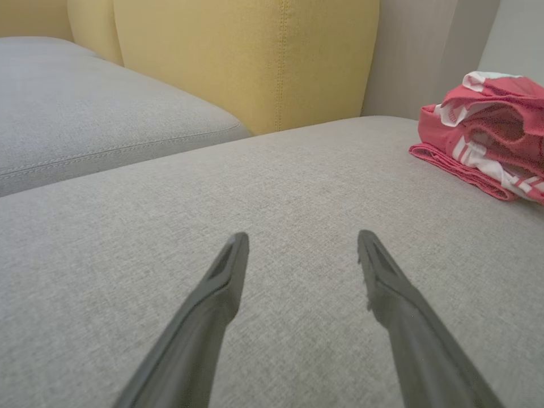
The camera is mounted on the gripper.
1. What's the depth of point x=224, y=389 in this frame? (in cm) Roughly is fine. Say it as you would aloud.
twelve centimetres
2. What's the depth of point x=177, y=81 in this frame? (in cm) Roughly is fine. Say it as you would aloud.
eighty-two centimetres
3. What's the depth of point x=81, y=296 in this frame? (in cm) Roughly is fine. Say it as you would aloud.
fifteen centimetres
4. What's the depth of point x=301, y=185 in this frame? (in cm) Roughly is fine. Say it as you would aloud.
twenty-six centimetres
